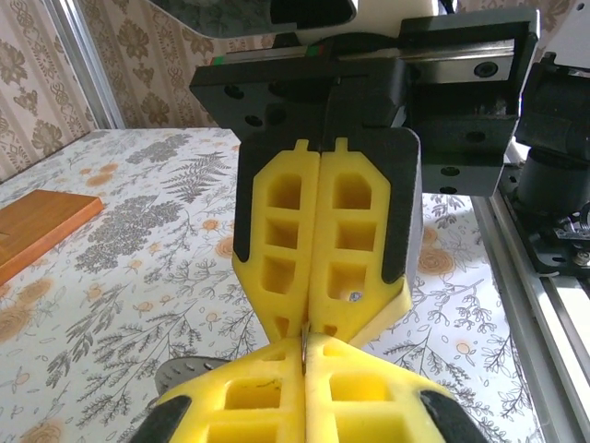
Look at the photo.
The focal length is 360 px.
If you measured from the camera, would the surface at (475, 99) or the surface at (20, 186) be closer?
The surface at (475, 99).

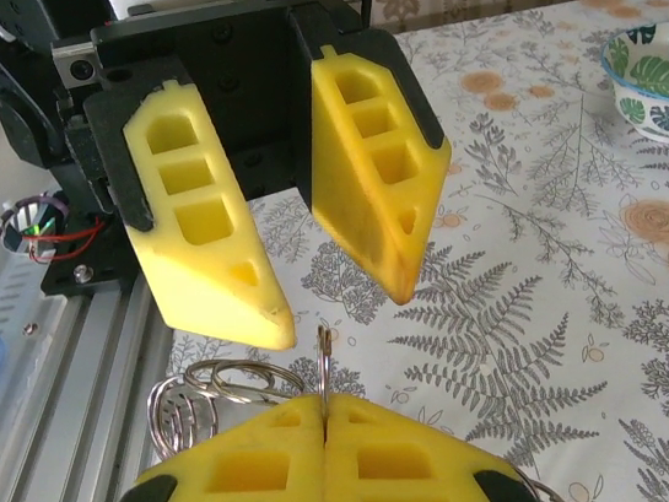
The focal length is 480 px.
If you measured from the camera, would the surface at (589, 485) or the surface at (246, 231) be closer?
The surface at (246, 231).

